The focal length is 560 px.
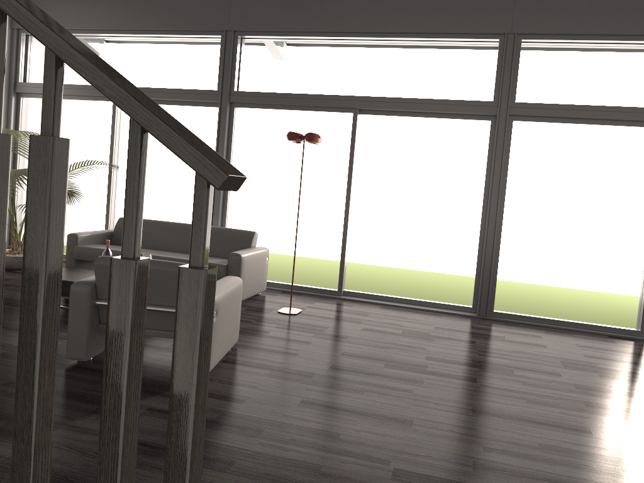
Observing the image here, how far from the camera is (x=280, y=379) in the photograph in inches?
143

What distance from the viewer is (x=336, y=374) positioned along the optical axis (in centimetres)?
382

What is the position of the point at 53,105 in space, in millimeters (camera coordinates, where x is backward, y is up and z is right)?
(-873, 179, -421)

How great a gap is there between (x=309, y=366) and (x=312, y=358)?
198 millimetres

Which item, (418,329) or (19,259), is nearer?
(418,329)

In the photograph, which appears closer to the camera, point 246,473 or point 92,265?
point 246,473

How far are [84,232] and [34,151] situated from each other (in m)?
5.88

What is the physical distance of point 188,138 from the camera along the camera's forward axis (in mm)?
802

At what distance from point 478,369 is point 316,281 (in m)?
3.61

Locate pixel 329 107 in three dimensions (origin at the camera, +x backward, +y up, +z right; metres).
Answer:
(-6.54, 1.32, 0.08)

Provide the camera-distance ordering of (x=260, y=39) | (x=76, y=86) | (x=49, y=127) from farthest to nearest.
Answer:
(x=76, y=86), (x=260, y=39), (x=49, y=127)

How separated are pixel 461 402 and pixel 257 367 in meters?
1.37

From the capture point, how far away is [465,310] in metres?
6.28

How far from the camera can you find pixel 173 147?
791mm

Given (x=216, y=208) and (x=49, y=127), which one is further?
(x=216, y=208)

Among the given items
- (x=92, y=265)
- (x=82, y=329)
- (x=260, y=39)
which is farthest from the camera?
(x=260, y=39)

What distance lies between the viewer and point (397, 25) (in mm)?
6213

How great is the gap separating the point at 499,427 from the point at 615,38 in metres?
4.42

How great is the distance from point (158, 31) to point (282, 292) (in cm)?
363

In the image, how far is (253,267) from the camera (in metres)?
5.97

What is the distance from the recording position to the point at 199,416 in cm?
83

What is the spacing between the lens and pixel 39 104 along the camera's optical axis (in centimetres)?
820

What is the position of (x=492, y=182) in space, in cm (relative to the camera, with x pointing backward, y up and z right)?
(-601, 41, 183)
